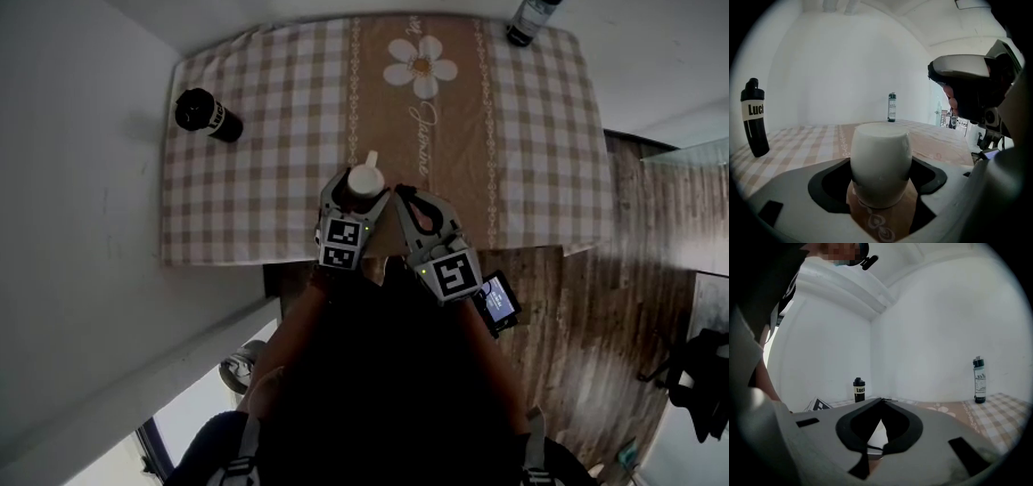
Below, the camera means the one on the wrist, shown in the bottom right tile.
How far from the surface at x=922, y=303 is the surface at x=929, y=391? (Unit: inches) 30.9
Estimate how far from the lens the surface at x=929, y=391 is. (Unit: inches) 17.4
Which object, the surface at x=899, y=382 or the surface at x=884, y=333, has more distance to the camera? surface at x=884, y=333
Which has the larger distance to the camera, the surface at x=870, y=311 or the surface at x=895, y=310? surface at x=870, y=311
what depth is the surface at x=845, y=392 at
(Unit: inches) 25.6
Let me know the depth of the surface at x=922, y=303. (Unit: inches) 19.8
